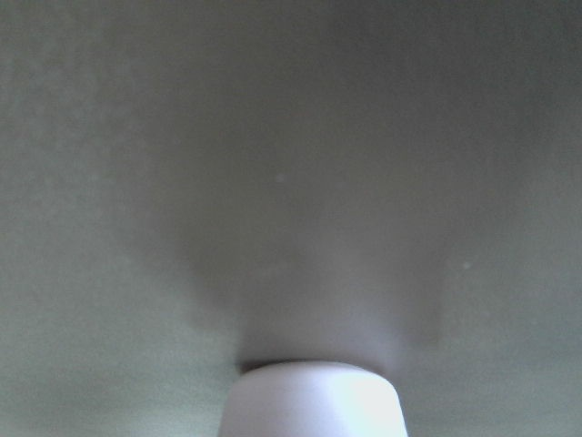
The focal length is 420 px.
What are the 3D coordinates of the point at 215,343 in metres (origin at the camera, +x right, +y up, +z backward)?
(-0.021, -0.035, -0.120)

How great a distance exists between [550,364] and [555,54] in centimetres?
11.6

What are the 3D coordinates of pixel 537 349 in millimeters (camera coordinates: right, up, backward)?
(69, -36, -118)

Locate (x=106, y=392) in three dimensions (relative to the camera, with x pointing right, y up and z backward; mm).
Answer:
(-75, -70, -171)

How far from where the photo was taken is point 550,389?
0.152 metres

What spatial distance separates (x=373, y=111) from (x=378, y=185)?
14 mm

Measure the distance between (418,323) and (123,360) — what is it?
93 mm

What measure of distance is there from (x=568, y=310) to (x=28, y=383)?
183 millimetres

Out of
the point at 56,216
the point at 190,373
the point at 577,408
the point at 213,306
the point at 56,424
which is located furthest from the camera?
the point at 56,424

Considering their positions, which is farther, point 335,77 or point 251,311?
point 251,311

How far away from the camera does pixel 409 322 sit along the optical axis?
10.4cm

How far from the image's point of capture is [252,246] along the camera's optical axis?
0.077 meters

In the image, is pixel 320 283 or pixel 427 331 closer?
pixel 320 283

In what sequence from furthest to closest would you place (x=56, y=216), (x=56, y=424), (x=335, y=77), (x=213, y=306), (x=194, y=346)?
(x=56, y=424), (x=194, y=346), (x=213, y=306), (x=56, y=216), (x=335, y=77)

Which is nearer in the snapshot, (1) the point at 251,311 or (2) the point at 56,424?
(1) the point at 251,311

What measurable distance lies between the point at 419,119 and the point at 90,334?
10.5 centimetres

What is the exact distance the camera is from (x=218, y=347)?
122 mm

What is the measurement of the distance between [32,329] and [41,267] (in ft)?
0.131

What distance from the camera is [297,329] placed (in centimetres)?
10.9

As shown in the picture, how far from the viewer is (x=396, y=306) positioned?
3.79 inches

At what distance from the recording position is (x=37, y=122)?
0.176 feet

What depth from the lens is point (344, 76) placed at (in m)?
0.047

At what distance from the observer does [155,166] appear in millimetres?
60
